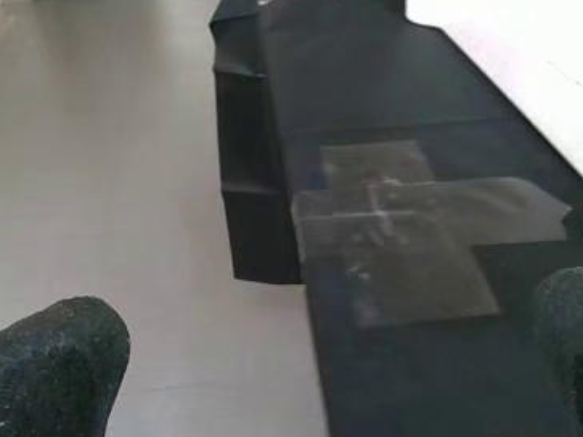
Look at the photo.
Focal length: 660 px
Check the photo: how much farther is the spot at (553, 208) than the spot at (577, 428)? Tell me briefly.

Estimated 22.5 centimeters.

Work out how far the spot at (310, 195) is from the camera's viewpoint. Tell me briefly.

It's roughly 33.9 centimeters from the lens.

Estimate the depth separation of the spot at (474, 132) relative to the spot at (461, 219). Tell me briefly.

Around 7.3 centimeters deeper.

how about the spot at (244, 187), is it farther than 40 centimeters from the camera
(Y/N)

Y

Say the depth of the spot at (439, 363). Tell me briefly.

I'd say 23.4 centimeters.

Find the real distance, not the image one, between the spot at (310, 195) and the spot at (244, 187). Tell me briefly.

I'd say 66.1 centimeters.

